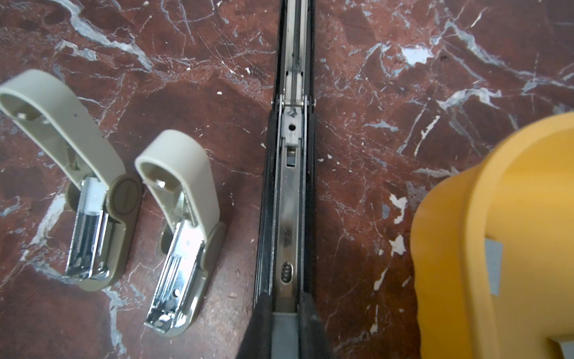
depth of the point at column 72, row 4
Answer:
6.9 inches
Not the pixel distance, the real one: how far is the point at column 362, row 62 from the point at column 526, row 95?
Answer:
4.3 inches
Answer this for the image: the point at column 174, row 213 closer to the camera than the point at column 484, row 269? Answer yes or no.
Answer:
no
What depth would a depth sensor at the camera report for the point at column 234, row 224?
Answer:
5.6 inches
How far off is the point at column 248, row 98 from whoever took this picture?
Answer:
6.2 inches
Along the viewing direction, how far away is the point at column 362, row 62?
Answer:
6.3 inches
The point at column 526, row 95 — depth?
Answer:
6.0 inches
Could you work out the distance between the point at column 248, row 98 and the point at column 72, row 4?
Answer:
6.6 inches
